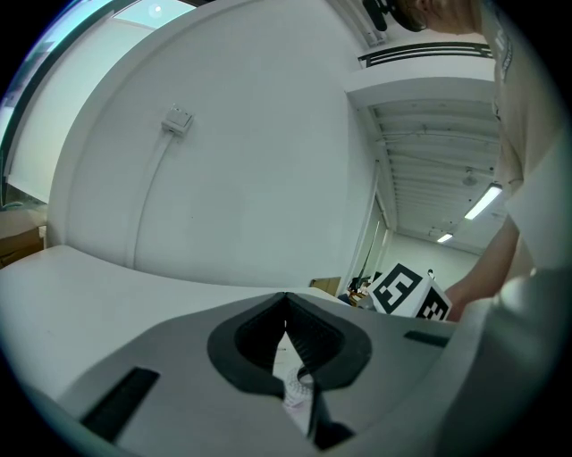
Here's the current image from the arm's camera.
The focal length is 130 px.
How far from the camera would you say pixel <269, 260> is, in mm? No need to be exact. I'd estimate 674 millimetres.
Pixel <367, 144> from pixel <250, 235>, distance, in mm? No need to be exact. Estimated: 1599 millimetres.
Checking: how far is pixel <215, 254> from my camera right now, in mm? No need to be exact. Close to 493 millimetres.
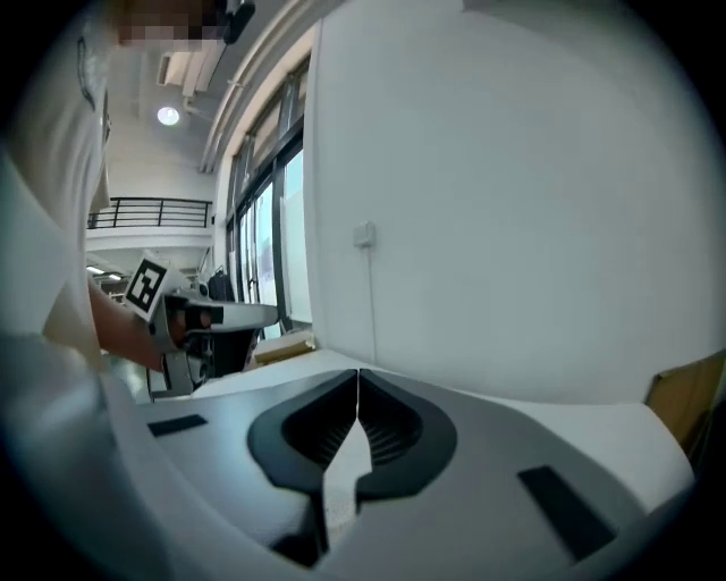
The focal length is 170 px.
How far from the camera would you say pixel <445, 185> is, in mm? No need to be exact. I'd estimate 444 millimetres.
Pixel <276, 196> from pixel <366, 338>, distance, in mm? No need to be exact. Estimated: 1810 millimetres.
Checking: how far is pixel <458, 209> from my camera right now, in mm? No need to be exact. Close to 433 millimetres.
